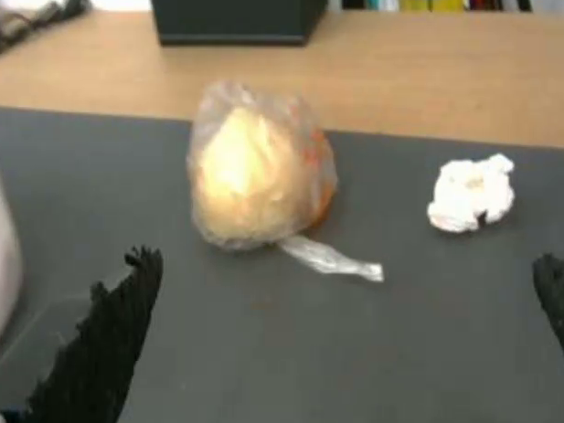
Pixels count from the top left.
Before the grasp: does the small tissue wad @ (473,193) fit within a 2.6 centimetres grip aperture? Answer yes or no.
no
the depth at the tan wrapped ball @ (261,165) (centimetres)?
27.4 centimetres
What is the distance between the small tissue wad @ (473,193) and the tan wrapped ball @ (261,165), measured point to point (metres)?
0.136 metres
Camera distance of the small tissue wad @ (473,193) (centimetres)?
28.6 centimetres
